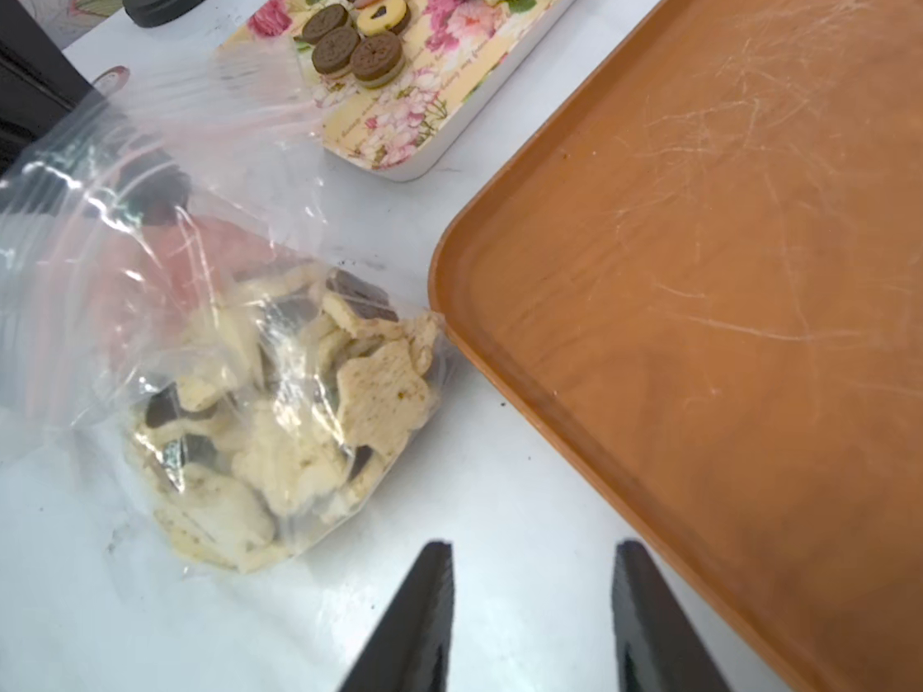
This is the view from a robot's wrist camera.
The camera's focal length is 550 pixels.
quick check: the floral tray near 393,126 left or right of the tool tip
Left
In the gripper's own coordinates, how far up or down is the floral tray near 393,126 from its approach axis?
Up 2.2 cm
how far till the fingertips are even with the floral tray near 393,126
~21.6 cm
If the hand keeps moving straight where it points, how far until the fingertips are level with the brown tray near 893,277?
~8.0 cm
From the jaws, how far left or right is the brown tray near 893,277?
Right 10.4 cm
